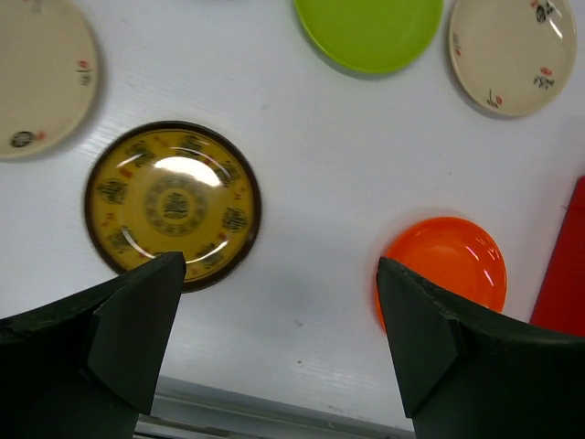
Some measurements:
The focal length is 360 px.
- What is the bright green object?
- It is a round plate, partly cut off by the top edge of the photo.
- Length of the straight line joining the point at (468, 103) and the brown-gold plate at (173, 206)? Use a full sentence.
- A straight line from the point at (468, 103) to the brown-gold plate at (173, 206) would be 12.6in long.
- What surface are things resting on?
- A white, table-like surface
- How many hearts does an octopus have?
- Three hearts
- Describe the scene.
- Several round plates are spread out on a white surface, including a green one, an orange one, a brown-gold patterned one and two cream ones with small decorations. Two black gripper fingers reach in from the bottom, and part of something red shows at the right edge.
